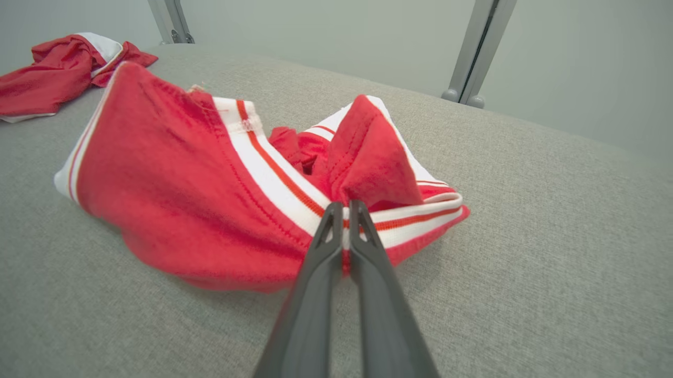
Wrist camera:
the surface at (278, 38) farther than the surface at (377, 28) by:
0.15 m.
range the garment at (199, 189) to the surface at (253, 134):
0.04 m.
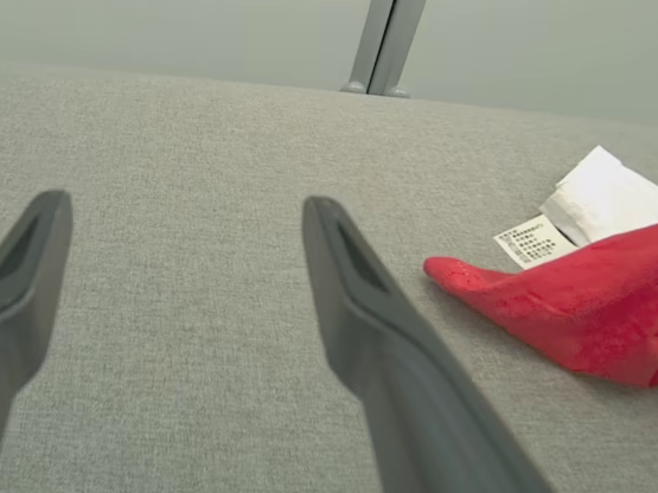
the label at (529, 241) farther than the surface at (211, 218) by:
0.06 m.
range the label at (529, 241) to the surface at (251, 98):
0.22 m.
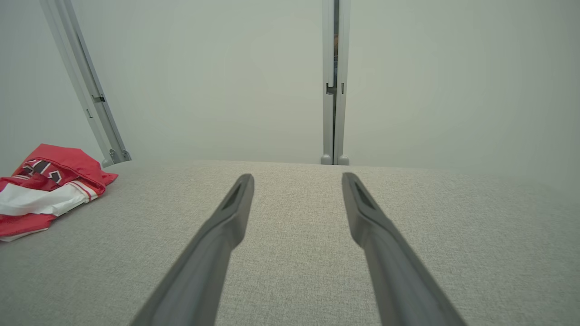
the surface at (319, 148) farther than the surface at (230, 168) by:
0.35 m.
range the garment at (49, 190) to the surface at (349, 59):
0.80 m.
